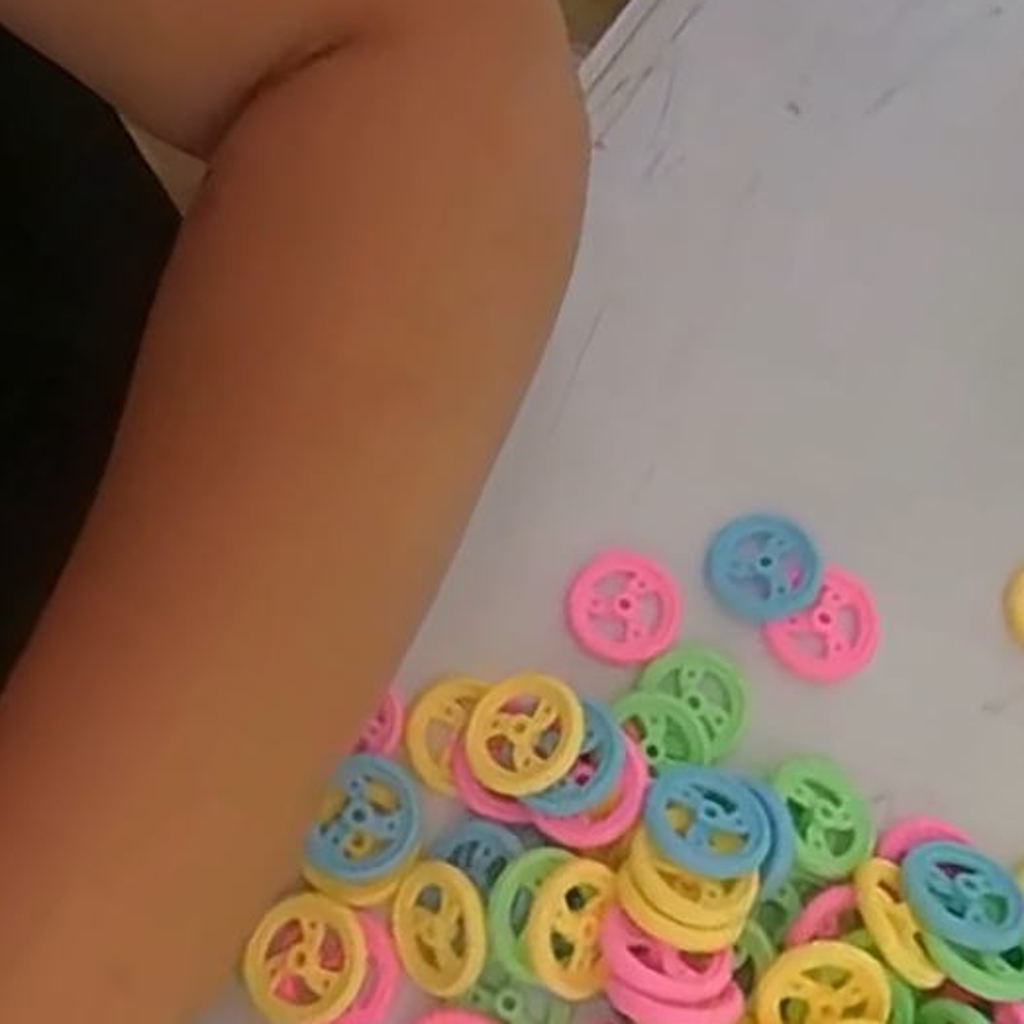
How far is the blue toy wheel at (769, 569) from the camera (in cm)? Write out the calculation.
Endpoints: (703, 569), (822, 569)
Physical span: about 3.2 cm
Span in pixels = 822 - 703 = 119 px
Focal length: about 1200 px
Depth = focal length * physical span / span in pixels = 1200 * 3.2 / 119 = 32.3 cm
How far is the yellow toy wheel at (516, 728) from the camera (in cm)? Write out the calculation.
Endpoints: (523, 671), (523, 799)
Physical span: about 3.1 cm
Span in pixels = 799 - 671 = 128 px
Depth = focal length * physical span / span in pixels = 1200 * 3.1 / 128 = 29.1 cm
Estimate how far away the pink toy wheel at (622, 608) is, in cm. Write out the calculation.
Endpoints: (563, 608), (681, 608)
Physical span: about 3.1 cm
Span in pixels = 681 - 563 = 118 px
Depth = focal length * physical span / span in pixels = 1200 * 3.1 / 118 = 31.5 cm
